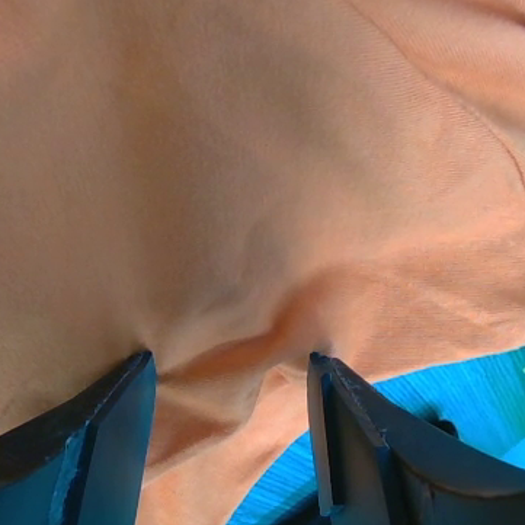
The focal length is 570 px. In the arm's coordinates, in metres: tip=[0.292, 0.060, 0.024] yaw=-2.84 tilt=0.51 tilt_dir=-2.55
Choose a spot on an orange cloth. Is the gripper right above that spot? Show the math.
Orange cloth: pixel (54, 162)
Where the gripper would land: (228, 367)
Offset right in the picture ≈ -0.030 m
Offset up in the picture ≈ 0.063 m
Picture right, in the arm's axes = (cos(yaw), sin(yaw)) = (cos(-2.84), sin(-2.84)) = (-0.955, -0.297)
Picture up, in the arm's axes = (-sin(yaw), cos(yaw)) = (0.297, -0.955)
Move = offset right * picture right + offset up * picture up = -0.030 * (-0.955, -0.297) + 0.063 * (0.297, -0.955) = (0.047, -0.051) m
New position = tip + move = (0.292, 0.060) + (0.047, -0.051) = (0.339, 0.009) m
Distance to move = sqrt(0.047^2 + (-0.051)^2) = 0.069 m
Lined up (within 0.02 m)? 0.069 >= 0.02, so no
